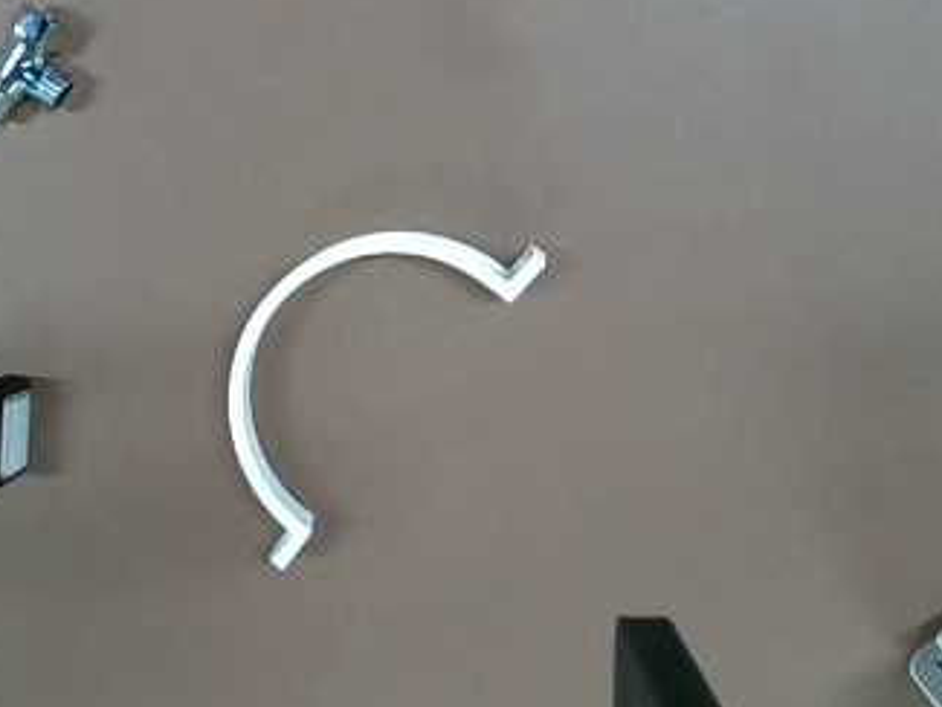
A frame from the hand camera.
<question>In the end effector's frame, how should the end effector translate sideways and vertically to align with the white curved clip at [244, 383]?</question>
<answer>left: 0.046 m, down: 0.049 m</answer>
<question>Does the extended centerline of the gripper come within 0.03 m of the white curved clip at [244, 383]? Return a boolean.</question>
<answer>false</answer>
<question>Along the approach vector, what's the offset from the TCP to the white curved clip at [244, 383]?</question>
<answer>about 0.373 m</answer>
